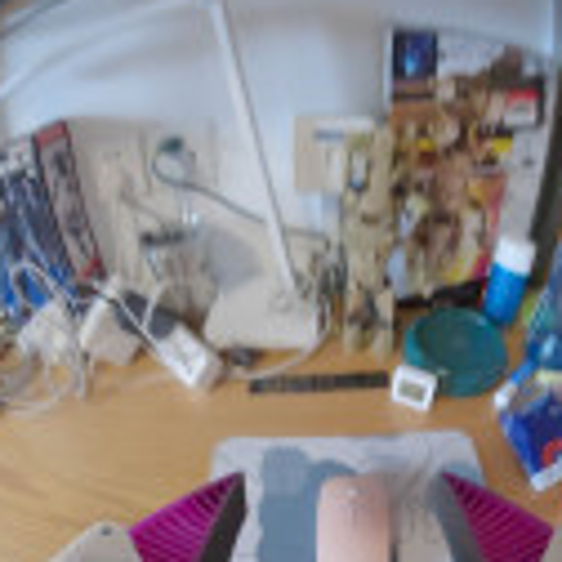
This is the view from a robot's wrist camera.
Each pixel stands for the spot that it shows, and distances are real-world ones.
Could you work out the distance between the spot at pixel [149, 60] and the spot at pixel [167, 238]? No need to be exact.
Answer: About 23 centimeters, straight-line.
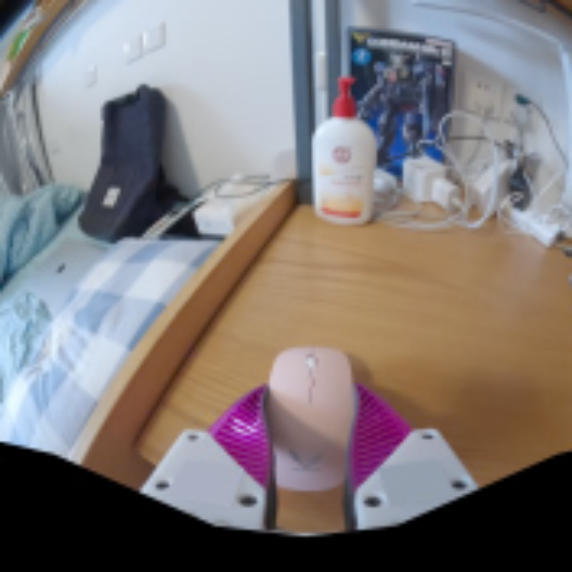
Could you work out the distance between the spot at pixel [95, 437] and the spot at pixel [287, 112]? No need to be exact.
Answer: About 69 centimeters, straight-line.
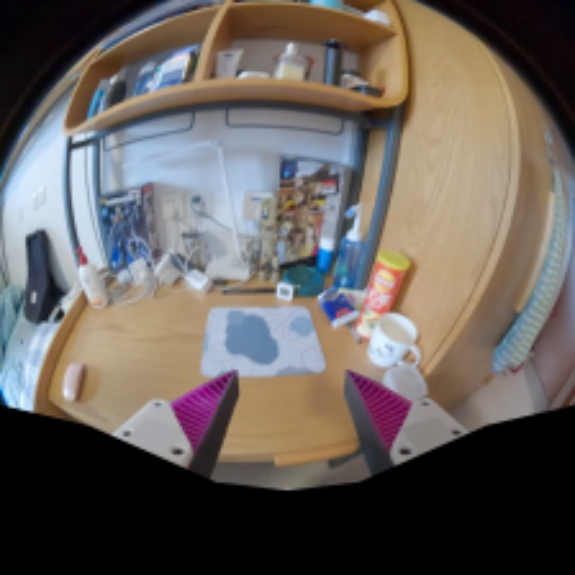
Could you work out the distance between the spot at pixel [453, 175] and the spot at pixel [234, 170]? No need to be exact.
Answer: About 60 centimeters, straight-line.
